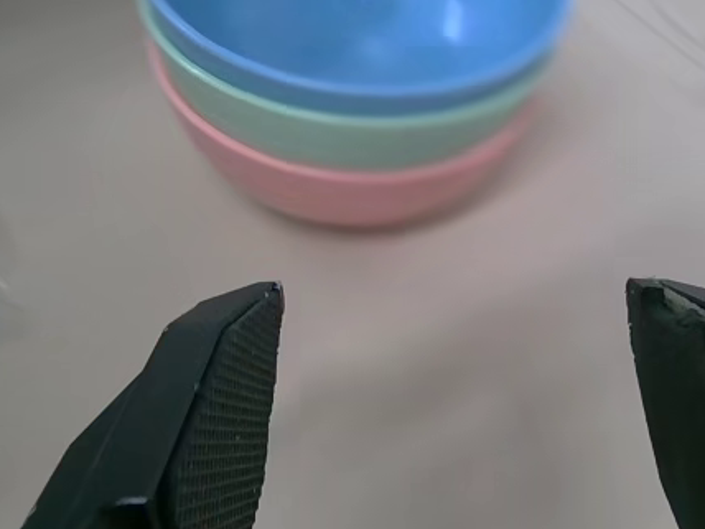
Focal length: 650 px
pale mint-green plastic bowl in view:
Yep
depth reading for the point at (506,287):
24.7 cm
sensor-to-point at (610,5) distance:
36.4 cm
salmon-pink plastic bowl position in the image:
(346,183)
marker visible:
Nope
